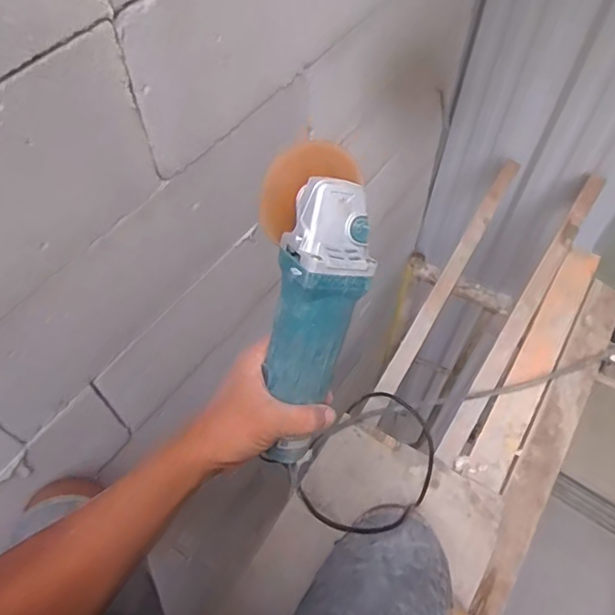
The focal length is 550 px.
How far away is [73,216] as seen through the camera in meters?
0.558

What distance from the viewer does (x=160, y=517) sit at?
0.443m

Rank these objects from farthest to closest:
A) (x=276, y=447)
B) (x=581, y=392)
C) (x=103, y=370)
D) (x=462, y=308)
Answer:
(x=462, y=308), (x=581, y=392), (x=103, y=370), (x=276, y=447)

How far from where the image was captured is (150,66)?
542 mm

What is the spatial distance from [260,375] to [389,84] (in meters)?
0.791

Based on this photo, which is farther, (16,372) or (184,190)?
(184,190)

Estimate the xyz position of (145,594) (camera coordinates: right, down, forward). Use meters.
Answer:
(-0.200, 0.355, 0.676)

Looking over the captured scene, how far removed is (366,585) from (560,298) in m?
0.733

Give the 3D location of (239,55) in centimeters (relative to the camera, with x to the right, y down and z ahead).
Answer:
(-8.0, -29.7, 64.3)

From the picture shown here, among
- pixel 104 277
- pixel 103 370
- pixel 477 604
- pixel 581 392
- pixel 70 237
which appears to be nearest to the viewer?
pixel 70 237

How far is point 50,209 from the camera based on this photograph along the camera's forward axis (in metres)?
0.532

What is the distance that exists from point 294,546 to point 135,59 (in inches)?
28.85

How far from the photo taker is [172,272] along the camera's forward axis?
0.763 meters

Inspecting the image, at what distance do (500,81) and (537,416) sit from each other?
2.659 feet

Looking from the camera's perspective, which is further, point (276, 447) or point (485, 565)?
point (485, 565)

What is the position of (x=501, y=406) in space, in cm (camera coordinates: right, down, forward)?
(35.8, 18.3, 100.6)

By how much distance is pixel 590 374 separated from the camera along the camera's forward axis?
3.424ft

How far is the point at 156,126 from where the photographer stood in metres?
0.590

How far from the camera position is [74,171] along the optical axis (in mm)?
529

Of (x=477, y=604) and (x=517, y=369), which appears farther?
(x=517, y=369)

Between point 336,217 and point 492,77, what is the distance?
43.31 inches

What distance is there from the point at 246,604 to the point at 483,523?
0.398 m

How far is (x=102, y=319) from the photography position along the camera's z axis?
2.250ft
